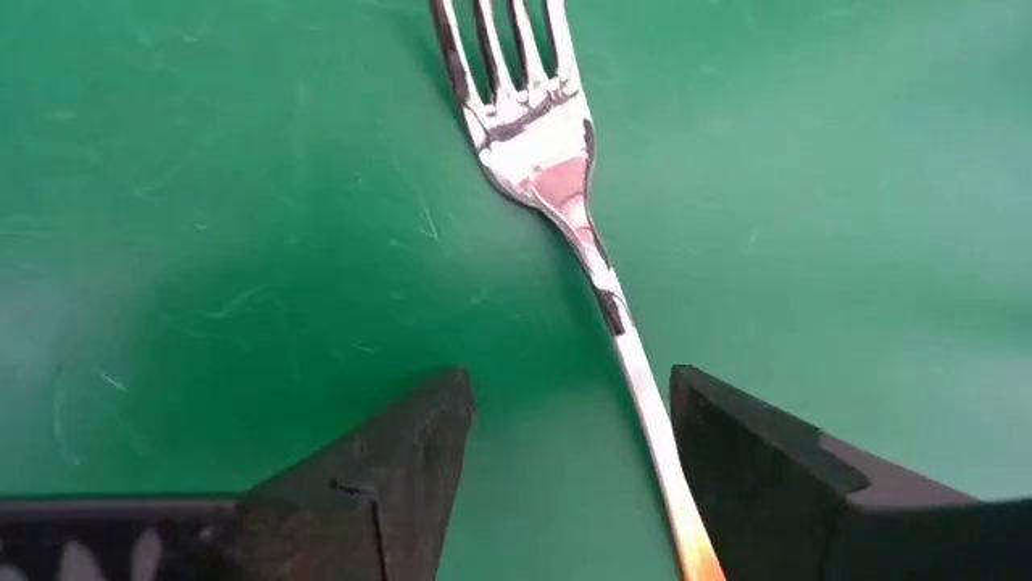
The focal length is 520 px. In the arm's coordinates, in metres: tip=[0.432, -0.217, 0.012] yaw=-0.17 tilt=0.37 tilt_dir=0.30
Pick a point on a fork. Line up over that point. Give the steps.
Fork: pixel (532, 128)
Where the gripper would land: (548, 369)
Gap right in the image ≈ -0.005 m
Gap up in the image ≈ 0.052 m
Image right, in the arm's axes = (cos(yaw), sin(yaw)) = (cos(-0.17), sin(-0.17)) = (0.986, -0.169)
Image up, in the arm's axes = (-sin(yaw), cos(yaw)) = (0.169, 0.986)
Move = gap right × image right + gap up × image up = -0.005 × (0.986, -0.169) + 0.052 × (0.169, 0.986) = (0.004, 0.052) m
New position = tip + move = (0.432, -0.217) + (0.004, 0.052) = (0.436, -0.165) m
Distance to move = √(0.004² + 0.052²) = 0.052 m
Lined up before the move (within 0.02 m)? 0.052 ≥ 0.02, so no
